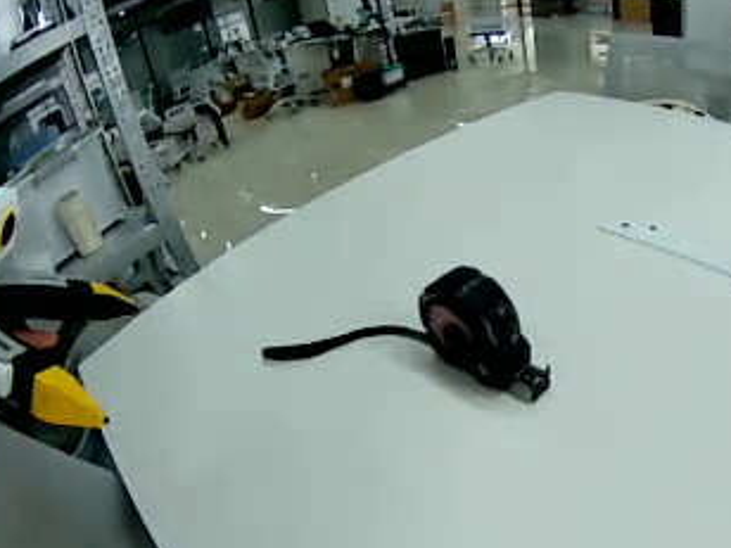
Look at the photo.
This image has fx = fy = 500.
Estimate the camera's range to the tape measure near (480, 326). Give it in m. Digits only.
0.362
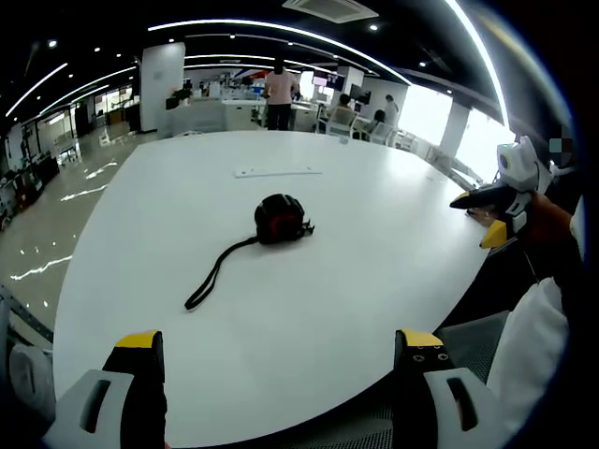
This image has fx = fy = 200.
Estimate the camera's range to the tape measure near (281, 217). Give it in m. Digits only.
0.329
